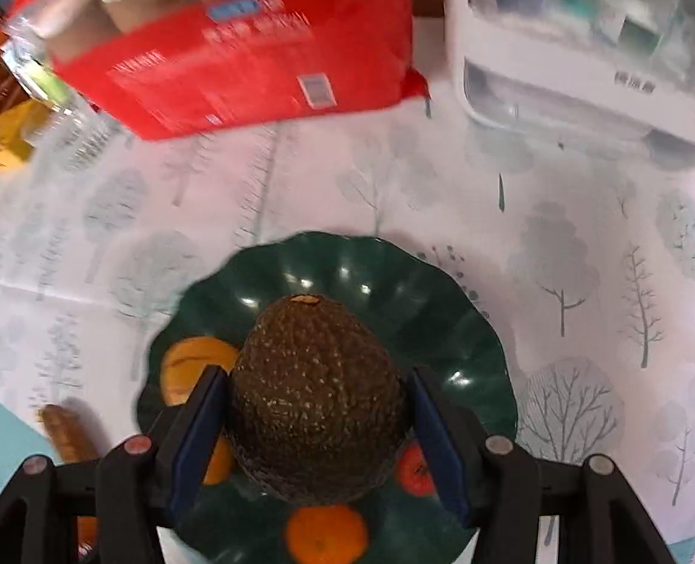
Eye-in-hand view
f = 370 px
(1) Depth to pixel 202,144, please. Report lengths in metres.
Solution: roughly 0.318 metres
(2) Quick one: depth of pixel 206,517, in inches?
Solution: roughly 7.8 inches
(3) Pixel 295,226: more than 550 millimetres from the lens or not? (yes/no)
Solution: no
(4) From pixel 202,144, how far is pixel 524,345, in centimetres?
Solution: roughly 32.2 centimetres
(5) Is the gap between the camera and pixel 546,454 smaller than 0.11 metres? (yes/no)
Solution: no
